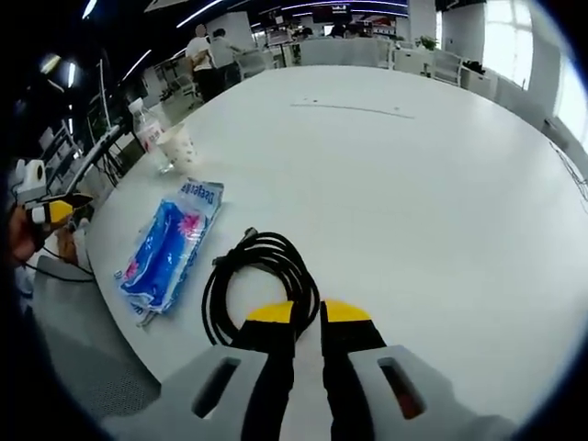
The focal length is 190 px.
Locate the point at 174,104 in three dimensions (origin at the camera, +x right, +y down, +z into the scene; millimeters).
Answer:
(-3140, -2712, 3384)

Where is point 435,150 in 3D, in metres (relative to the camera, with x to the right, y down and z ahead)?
(0.223, -0.110, 0.260)

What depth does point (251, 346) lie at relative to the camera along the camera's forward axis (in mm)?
61

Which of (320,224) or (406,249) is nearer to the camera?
(406,249)

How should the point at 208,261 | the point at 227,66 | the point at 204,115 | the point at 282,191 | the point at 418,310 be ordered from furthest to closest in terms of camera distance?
1. the point at 227,66
2. the point at 204,115
3. the point at 282,191
4. the point at 208,261
5. the point at 418,310

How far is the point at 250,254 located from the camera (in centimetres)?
18.0

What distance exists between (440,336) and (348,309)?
11.8 centimetres

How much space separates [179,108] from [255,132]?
484.3cm

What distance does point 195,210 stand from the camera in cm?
22.4

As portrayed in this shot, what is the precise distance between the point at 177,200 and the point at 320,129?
0.891 feet

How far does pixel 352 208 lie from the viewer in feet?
0.701

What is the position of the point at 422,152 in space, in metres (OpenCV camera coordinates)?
(0.192, -0.100, 0.259)

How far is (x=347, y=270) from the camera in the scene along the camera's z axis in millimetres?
171

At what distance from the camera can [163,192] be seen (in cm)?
29.7

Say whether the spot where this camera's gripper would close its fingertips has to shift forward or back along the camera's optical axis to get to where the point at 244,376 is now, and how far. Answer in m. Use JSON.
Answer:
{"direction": "back", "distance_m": 0.084}

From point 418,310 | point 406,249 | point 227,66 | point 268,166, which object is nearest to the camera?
point 418,310

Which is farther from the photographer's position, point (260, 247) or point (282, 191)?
point (282, 191)

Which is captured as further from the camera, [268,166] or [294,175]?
[268,166]

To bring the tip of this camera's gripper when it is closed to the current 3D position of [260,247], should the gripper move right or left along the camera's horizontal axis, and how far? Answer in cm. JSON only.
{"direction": "left", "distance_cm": 5.2}

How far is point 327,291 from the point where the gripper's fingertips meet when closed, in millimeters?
38

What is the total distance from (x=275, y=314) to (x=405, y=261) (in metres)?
0.138

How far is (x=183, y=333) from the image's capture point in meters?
0.146

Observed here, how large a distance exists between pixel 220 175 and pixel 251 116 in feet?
0.744

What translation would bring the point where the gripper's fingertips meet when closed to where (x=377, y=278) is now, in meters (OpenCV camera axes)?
(0.056, 0.002, 0.033)

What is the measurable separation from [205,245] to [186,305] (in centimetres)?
7.6

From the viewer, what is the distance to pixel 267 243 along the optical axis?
0.621 feet

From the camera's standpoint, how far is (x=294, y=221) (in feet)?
0.700
